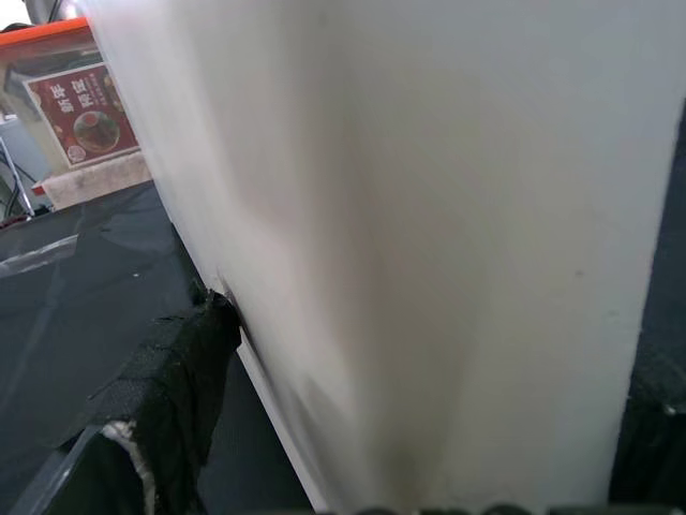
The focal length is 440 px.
pixel [291, 399] z distance from camera:
0.09m
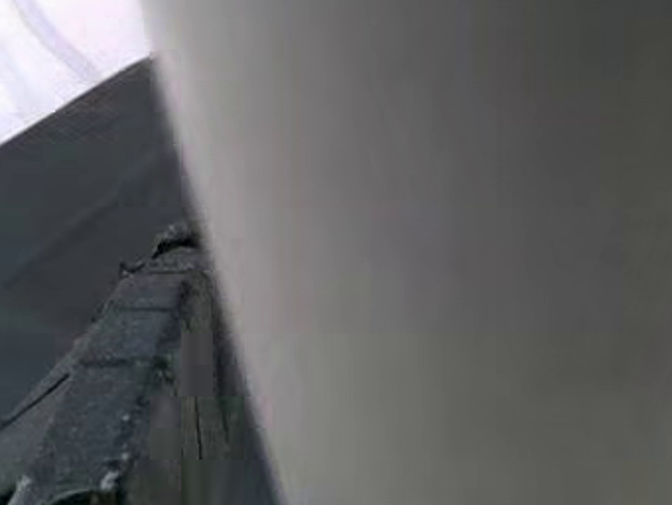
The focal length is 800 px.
pixel [446, 219] z distance from camera:
0.05m
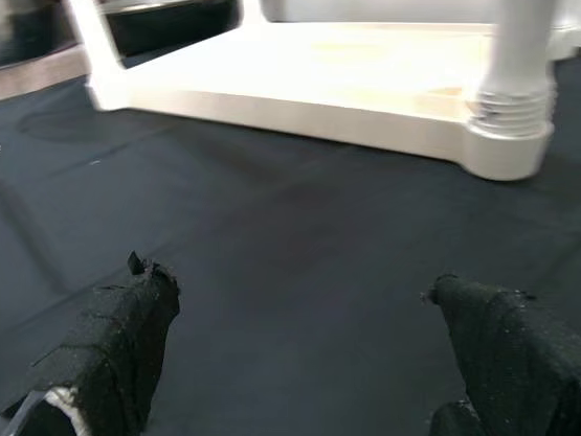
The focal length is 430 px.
pixel [5, 277] z distance from camera:
0.25m
